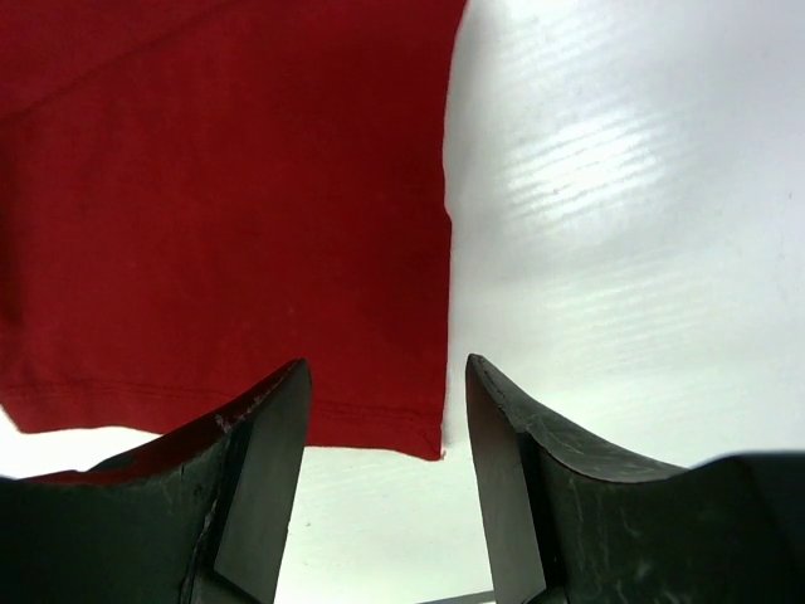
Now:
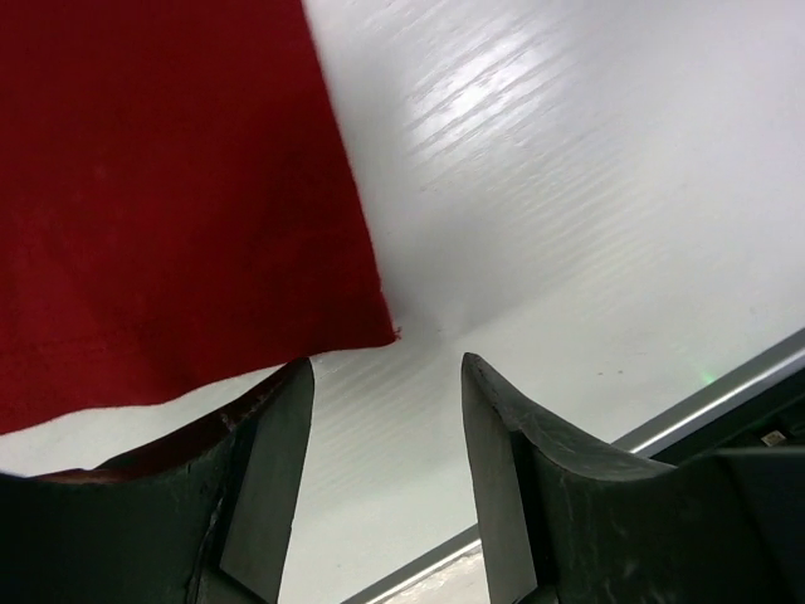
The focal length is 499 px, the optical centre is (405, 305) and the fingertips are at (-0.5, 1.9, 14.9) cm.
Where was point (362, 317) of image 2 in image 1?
[418, 429]
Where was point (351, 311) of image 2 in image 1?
[410, 419]
